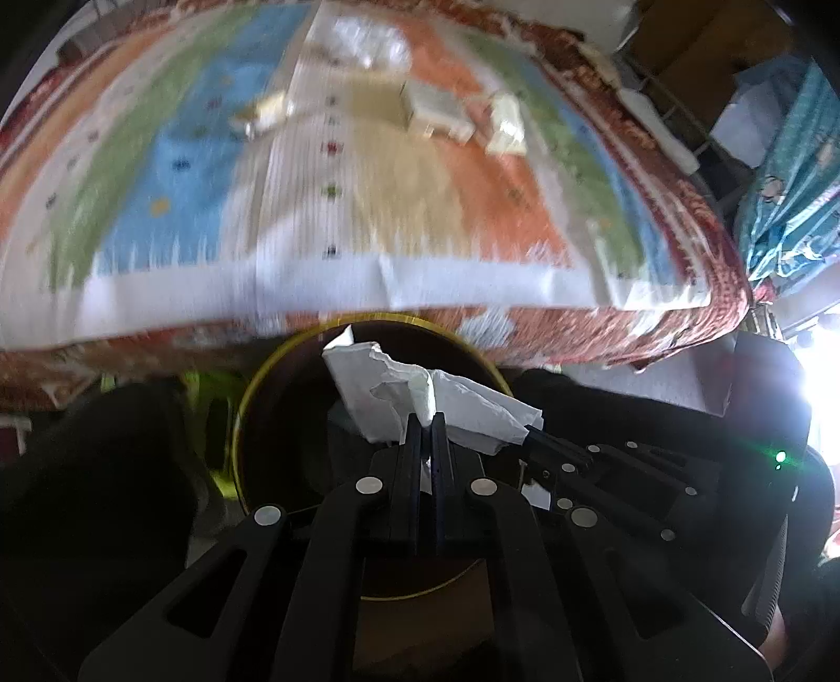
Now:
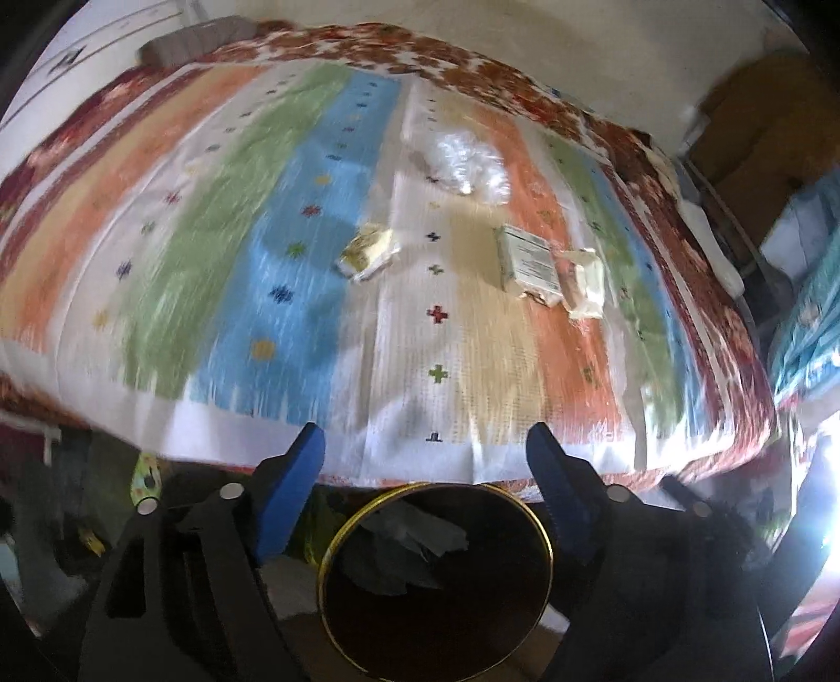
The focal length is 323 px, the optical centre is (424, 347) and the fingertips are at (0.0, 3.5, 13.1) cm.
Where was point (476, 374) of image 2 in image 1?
[376, 191]
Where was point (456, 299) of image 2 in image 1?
[353, 135]
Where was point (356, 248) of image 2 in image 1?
[248, 110]
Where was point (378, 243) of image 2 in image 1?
[271, 102]
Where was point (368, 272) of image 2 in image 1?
[262, 128]
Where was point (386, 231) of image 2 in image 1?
[280, 94]
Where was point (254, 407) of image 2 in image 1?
[150, 259]
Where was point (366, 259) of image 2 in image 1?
[257, 115]
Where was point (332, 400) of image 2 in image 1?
[221, 232]
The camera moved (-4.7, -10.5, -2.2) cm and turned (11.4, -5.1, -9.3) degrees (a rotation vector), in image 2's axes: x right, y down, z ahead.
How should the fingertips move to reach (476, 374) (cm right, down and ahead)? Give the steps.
In image 1: (376, 191)
Lens distortion: too large to triangulate
Depth by eye ≈ 28.5 cm
Right of the camera ≈ 4.7 cm
Down from the camera ≈ 2.5 cm
Offset = (right, down, depth) − fingertips = (4.7, 2.5, 28.5) − (0.0, 3.5, 13.1) = (4.7, -1.0, 15.4) cm
If I closed now, would that point be between the fingertips? no
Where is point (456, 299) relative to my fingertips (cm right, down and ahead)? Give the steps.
In image 1: (353, 135)
Lens distortion: too large to triangulate
Depth by eye ≈ 31.7 cm
Right of the camera = (x − centre x) × depth ÷ focal length = (456 − 424) × 31.7 ÷ 323 = 3.1 cm
Down from the camera = (y − centre y) × depth ÷ focal length = (299 − 347) × 31.7 ÷ 323 = -4.7 cm
Offset = (right, down, depth) − fingertips = (3.1, -4.7, 31.7) − (0.0, 3.5, 13.1) = (3.1, -8.2, 18.6) cm
If I closed now, would that point be between the fingertips? no
